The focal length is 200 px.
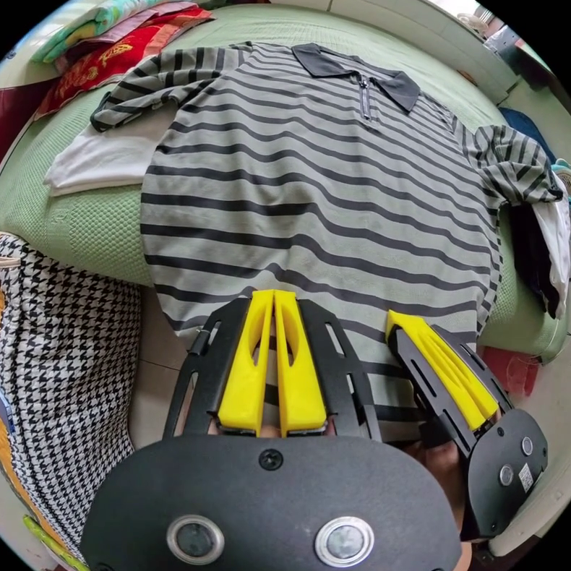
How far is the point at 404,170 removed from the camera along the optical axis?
23.4cm

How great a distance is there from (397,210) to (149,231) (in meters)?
0.29

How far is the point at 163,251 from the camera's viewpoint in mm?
187

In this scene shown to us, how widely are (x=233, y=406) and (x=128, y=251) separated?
0.24 meters

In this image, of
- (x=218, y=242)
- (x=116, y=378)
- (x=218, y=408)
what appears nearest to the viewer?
(x=218, y=408)

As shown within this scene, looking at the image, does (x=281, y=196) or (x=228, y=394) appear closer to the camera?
(x=228, y=394)

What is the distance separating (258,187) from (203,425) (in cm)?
21.3

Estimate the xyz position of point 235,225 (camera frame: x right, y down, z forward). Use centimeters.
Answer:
(-4.9, -6.0, 19.3)

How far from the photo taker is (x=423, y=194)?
232 millimetres

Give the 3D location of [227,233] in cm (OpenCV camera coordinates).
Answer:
(-5.6, -5.1, 19.2)

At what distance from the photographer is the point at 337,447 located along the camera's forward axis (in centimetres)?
4.6

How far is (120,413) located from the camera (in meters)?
0.41

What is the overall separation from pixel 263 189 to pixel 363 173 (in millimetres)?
127

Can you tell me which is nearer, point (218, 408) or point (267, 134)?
point (218, 408)

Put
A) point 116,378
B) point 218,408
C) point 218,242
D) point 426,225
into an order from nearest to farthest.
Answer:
1. point 218,408
2. point 218,242
3. point 426,225
4. point 116,378

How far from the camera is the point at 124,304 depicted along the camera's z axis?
16.98 inches

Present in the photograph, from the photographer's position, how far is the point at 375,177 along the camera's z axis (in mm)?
226

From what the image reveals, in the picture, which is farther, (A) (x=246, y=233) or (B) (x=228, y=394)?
(A) (x=246, y=233)

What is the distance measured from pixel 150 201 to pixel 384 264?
0.889 ft

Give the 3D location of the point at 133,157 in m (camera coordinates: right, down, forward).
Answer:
(-0.191, -0.171, 0.189)

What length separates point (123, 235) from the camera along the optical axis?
196 millimetres

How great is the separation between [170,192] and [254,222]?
10.4cm

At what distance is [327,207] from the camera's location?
214mm
